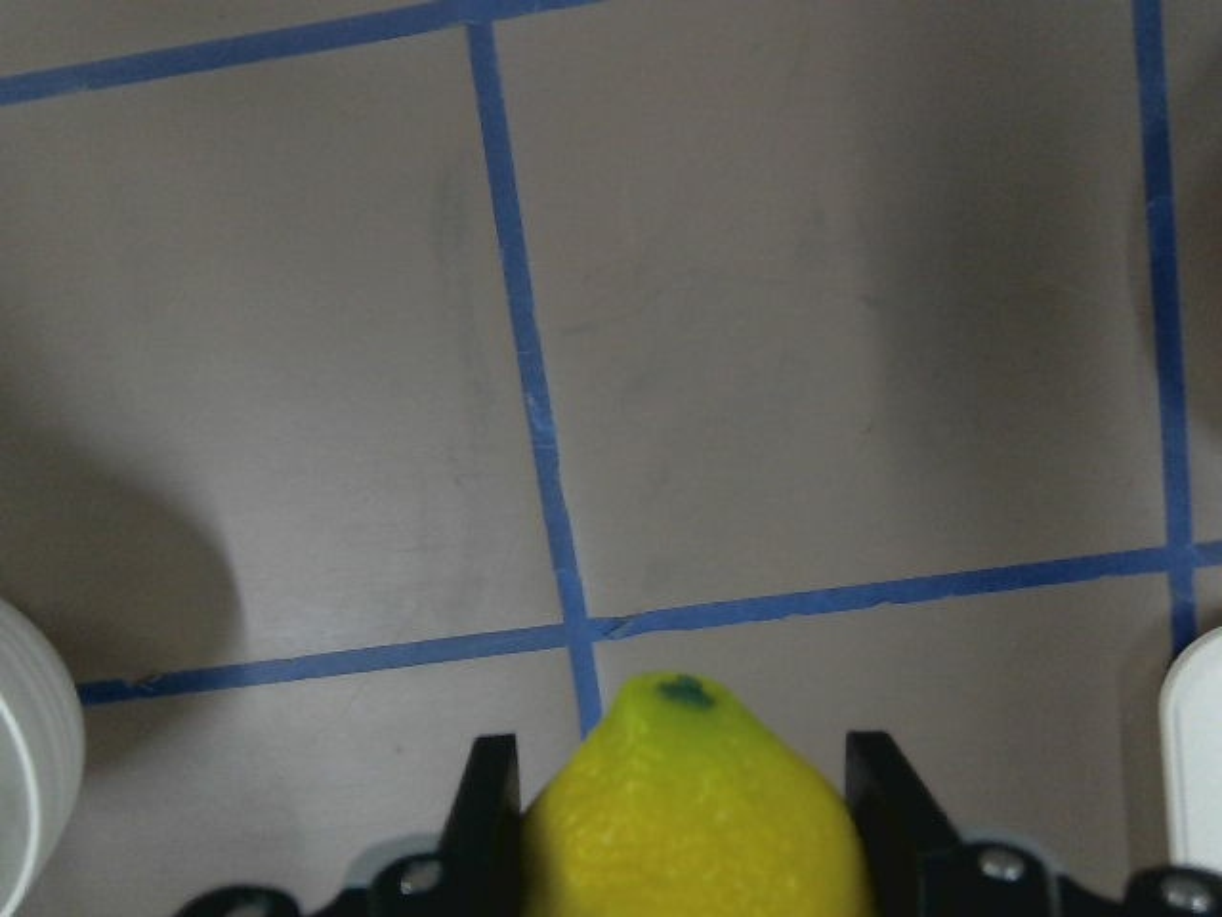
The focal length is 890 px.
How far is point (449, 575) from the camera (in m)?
0.356
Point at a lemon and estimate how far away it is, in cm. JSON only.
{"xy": [680, 810], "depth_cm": 12.6}
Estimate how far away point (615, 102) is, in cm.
32.4
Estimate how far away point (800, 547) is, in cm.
34.9
